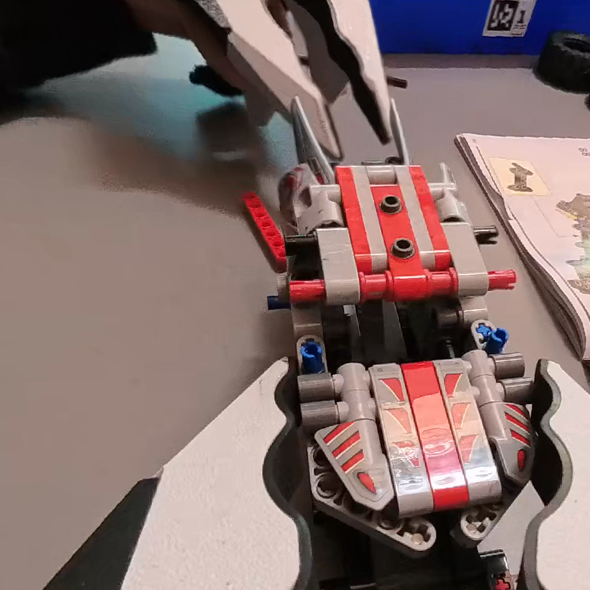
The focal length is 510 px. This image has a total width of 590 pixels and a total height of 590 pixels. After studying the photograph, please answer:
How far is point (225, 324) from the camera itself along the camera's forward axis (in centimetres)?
23.8

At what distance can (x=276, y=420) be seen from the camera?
106 millimetres

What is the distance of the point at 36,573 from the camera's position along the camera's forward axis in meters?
0.163

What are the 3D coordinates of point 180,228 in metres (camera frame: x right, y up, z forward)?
(-0.052, 0.028, 0.287)

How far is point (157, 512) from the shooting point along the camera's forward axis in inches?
3.34

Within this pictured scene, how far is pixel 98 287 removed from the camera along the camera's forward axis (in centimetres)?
25.6

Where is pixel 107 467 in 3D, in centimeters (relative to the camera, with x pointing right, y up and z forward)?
(-6.3, -6.1, 18.9)

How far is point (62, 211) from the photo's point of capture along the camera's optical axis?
0.296 meters

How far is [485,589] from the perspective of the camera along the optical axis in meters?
0.128

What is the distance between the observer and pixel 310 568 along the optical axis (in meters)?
0.069

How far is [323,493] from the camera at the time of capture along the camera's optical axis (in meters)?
0.114
